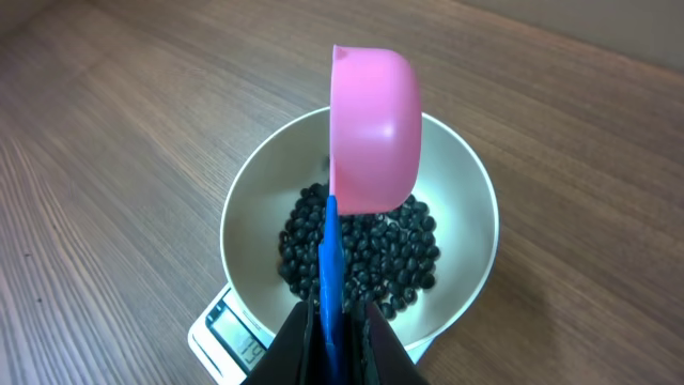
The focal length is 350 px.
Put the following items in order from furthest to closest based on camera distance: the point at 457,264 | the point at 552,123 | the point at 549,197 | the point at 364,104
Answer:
the point at 552,123 → the point at 549,197 → the point at 457,264 → the point at 364,104

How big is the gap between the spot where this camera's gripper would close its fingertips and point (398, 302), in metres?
0.15

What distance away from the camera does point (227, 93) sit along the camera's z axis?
42.8 cm

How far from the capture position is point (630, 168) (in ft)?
0.95

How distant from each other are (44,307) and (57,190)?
0.14 m

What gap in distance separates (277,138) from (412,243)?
4.85 inches

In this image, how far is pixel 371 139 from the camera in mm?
125

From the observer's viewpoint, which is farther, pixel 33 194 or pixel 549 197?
pixel 33 194

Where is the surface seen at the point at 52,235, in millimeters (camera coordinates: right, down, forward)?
(-315, 48, 379)

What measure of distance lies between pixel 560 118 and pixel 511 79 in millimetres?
64

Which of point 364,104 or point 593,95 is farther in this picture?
point 593,95

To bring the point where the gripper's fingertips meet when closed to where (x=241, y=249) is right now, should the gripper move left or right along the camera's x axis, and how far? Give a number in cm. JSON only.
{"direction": "left", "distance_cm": 6.4}

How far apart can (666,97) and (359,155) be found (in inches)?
13.97

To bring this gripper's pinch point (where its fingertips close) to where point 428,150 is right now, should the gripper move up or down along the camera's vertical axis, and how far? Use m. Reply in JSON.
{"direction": "up", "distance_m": 0.064}

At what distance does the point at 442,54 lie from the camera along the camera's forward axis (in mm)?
391

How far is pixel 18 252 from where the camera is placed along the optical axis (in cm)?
37.7

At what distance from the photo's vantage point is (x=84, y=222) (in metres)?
0.38

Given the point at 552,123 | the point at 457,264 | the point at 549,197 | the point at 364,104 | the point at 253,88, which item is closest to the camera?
the point at 364,104

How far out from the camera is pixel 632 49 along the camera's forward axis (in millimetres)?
343

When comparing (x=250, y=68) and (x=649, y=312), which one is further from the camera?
(x=250, y=68)

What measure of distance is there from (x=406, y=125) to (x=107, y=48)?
0.59 metres

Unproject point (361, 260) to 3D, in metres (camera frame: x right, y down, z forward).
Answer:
(0.017, 0.048, 0.245)

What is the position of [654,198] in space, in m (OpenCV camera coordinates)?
(0.255, 0.005, 0.276)

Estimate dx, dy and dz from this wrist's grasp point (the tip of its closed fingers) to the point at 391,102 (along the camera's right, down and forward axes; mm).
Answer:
(19, -67, 29)

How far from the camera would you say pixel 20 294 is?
0.35 meters

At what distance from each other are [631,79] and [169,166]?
1.585 ft

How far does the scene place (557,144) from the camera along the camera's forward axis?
313mm
